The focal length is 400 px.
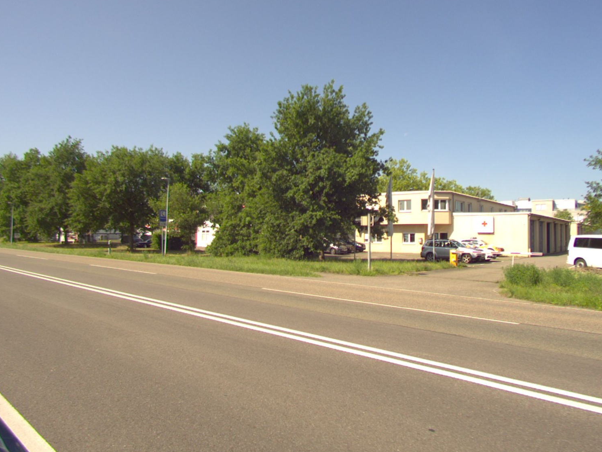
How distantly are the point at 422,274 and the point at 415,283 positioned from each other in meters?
4.24

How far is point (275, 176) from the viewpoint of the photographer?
27.4m

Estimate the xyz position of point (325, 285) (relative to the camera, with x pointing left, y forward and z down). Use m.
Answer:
(-0.77, 12.42, 1.77)

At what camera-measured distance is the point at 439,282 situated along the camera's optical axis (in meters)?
14.4

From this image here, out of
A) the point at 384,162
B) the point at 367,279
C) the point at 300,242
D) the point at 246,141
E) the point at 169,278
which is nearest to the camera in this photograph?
the point at 169,278

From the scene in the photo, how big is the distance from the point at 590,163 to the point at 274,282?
1388cm

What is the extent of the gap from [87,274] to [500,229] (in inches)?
1428

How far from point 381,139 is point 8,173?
64.6 m

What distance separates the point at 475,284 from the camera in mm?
13849

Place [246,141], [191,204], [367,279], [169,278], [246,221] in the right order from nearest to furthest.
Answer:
[169,278] → [367,279] → [246,221] → [191,204] → [246,141]

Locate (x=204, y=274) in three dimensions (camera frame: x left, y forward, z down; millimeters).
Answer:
(3750, 15817, 1812)

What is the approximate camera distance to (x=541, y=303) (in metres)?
9.55

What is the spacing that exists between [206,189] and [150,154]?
736 cm

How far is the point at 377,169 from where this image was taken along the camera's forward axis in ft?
82.6

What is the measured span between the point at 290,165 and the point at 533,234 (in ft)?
96.4

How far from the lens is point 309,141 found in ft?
76.3

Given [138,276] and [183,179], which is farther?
[183,179]

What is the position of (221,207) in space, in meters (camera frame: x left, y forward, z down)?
(7.31, 37.23, -1.67)

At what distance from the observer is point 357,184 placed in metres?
22.6

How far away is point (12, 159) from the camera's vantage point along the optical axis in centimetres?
7569

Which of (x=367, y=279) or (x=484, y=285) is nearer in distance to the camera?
(x=484, y=285)

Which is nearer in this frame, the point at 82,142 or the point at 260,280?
the point at 260,280

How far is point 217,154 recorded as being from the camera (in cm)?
4113
